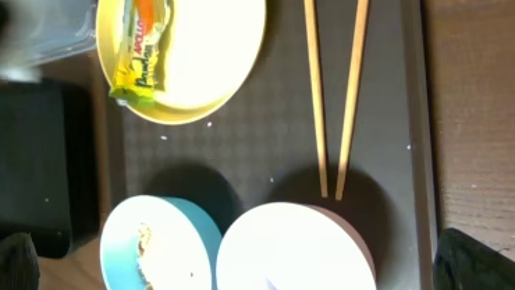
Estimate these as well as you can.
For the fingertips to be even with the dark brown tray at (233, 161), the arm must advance 26.2cm.
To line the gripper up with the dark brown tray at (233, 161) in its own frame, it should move 0.3cm to the right and 13.4cm down.
